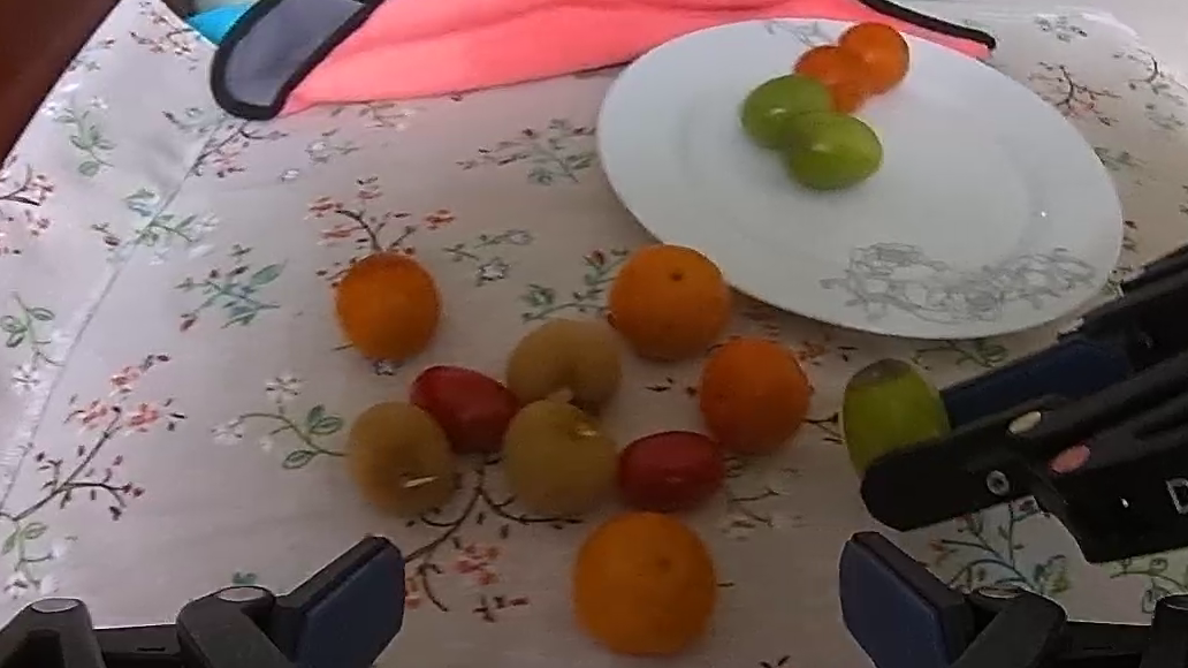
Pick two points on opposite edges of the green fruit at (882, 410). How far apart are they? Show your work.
Actual size ≈ 2.4 cm
Opposite edges: (842, 429), (933, 388)
Size in the image = √((933 − 842)² + (429 − 388)²) = 100 px
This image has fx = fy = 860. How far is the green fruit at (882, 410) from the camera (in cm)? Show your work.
Distance from the camera = focal length × actual size / size in the image = 860 × 2.4 / 100 = 20.6 cm
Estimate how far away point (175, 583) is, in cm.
19.6
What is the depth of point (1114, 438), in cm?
12.2
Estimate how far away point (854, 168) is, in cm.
29.4
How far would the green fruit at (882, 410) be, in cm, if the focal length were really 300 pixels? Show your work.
Distance from the camera = focal length × actual size / size in the image = 300 × 2.4 / 100 = 7.2 cm
